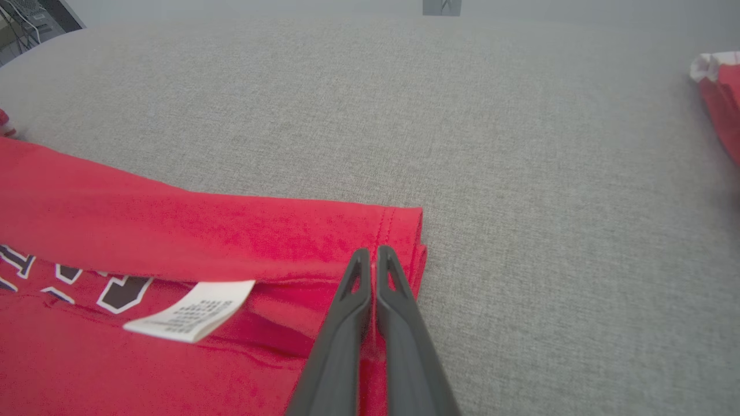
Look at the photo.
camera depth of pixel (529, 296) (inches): 4.9
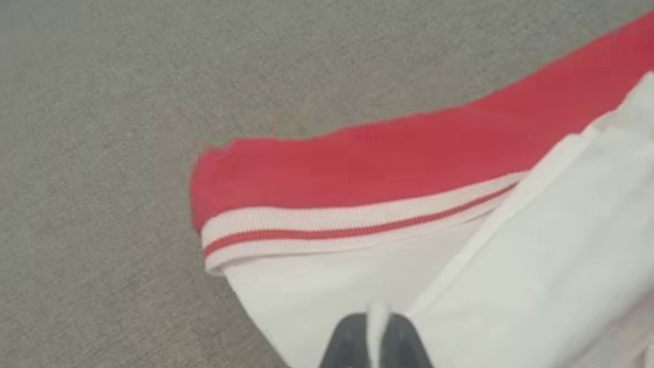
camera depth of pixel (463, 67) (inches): 9.5
